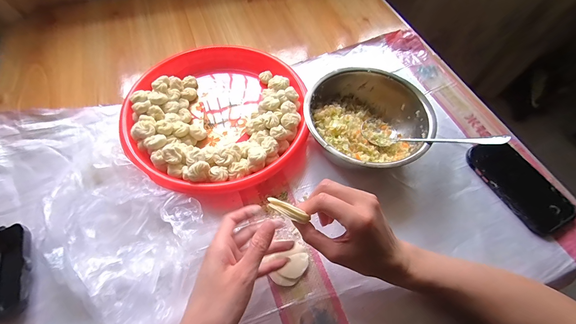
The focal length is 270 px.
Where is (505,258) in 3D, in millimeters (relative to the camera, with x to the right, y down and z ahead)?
(299, 133, 365)

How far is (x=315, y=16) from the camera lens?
0.640 meters

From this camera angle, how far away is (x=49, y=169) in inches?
16.04

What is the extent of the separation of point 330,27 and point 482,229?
19.94 inches

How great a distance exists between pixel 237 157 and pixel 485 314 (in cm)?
35.7

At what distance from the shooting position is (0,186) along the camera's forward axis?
14.96 inches

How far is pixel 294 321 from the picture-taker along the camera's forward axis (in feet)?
1.042

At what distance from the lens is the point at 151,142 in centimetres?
38.1

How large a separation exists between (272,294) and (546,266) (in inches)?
14.65

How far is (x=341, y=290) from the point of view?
33.5cm

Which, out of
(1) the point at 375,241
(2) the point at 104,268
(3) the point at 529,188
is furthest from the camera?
(3) the point at 529,188

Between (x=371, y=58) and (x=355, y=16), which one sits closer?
(x=371, y=58)

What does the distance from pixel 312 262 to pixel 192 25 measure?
1.864 ft

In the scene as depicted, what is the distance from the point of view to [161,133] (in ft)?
1.313

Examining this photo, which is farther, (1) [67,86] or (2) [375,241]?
(1) [67,86]

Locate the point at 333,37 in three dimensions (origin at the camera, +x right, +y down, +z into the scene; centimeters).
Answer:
(10.2, -28.3, 60.4)

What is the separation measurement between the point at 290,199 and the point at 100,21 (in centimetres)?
60.1

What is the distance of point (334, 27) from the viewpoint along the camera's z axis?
62.0cm

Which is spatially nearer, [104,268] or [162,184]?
[104,268]

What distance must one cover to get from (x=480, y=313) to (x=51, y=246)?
1.629 ft

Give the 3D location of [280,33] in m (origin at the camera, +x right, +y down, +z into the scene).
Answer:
(-0.016, -0.290, 0.600)

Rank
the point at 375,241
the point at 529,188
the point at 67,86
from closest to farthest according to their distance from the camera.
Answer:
the point at 375,241
the point at 529,188
the point at 67,86

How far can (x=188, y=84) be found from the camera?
490 mm
